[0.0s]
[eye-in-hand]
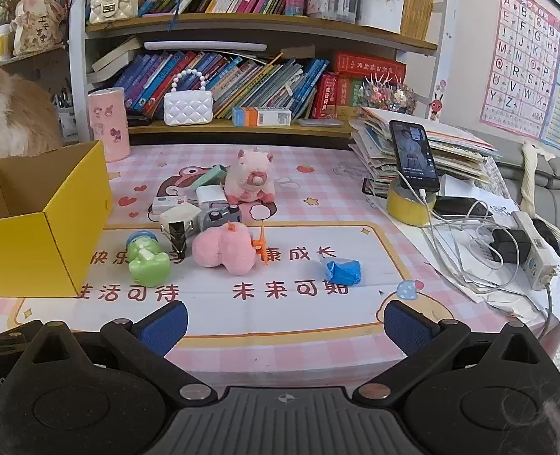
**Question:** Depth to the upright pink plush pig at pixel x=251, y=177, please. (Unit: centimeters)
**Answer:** It's 43.7 cm away.

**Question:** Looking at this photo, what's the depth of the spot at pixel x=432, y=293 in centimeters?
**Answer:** The camera is 35.6 cm from the spot at pixel x=432, y=293.

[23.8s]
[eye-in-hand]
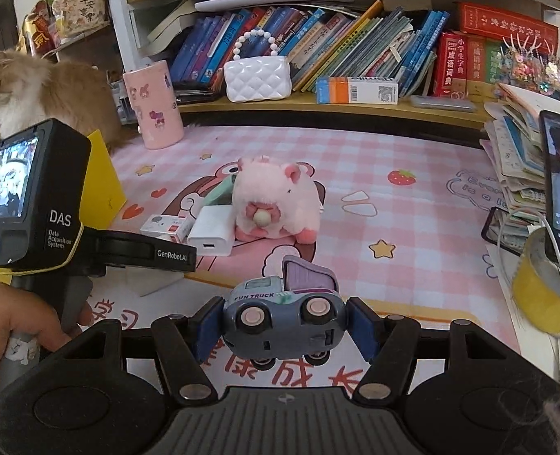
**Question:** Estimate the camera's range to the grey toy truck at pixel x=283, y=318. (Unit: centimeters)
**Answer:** The camera is 11.8 cm from the grey toy truck at pixel x=283, y=318.

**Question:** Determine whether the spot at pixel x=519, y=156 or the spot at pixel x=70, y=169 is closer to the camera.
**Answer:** The spot at pixel x=70, y=169 is the nearer one.

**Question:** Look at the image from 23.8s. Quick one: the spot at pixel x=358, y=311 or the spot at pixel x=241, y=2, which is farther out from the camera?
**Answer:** That's the spot at pixel x=241, y=2.

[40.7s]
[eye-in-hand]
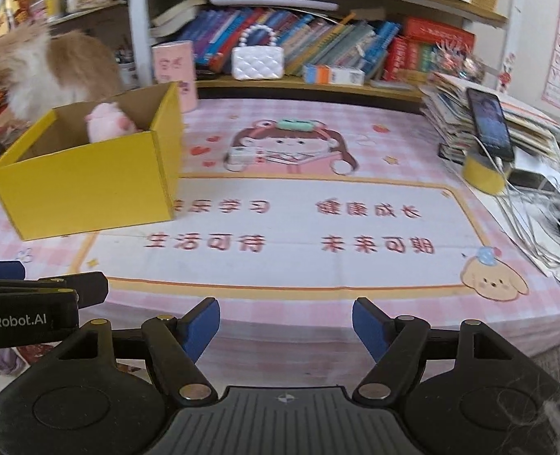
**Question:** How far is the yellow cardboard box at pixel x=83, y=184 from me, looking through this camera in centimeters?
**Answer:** Its depth is about 29.0 cm.

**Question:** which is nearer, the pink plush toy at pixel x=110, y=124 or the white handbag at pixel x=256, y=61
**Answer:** It's the pink plush toy.

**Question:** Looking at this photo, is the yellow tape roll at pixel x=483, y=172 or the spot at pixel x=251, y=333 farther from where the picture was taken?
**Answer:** It's the yellow tape roll at pixel x=483, y=172.

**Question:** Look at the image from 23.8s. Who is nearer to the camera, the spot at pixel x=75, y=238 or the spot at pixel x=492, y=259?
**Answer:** The spot at pixel x=75, y=238 is nearer.

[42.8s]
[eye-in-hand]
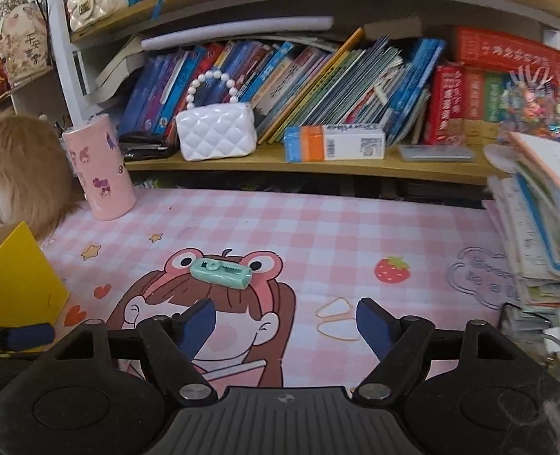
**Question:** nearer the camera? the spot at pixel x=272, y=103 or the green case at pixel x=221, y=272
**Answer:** The green case at pixel x=221, y=272.

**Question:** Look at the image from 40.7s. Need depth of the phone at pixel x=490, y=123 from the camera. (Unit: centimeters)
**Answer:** It's 42.5 cm away.

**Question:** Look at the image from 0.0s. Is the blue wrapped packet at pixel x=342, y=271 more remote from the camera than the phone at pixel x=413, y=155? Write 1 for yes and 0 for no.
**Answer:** 0

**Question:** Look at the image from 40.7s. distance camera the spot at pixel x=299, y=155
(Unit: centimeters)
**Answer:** Close to 48.2 cm.

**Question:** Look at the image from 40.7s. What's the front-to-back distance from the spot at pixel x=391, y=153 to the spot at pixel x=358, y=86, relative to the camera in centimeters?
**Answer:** The spot at pixel x=358, y=86 is farther by 18.9 cm.

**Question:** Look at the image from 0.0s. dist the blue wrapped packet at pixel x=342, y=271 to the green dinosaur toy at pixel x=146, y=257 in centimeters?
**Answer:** About 22.5 cm, straight-line.

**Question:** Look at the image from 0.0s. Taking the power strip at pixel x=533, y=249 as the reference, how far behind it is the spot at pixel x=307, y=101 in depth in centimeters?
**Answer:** The spot at pixel x=307, y=101 is farther by 42.4 cm.

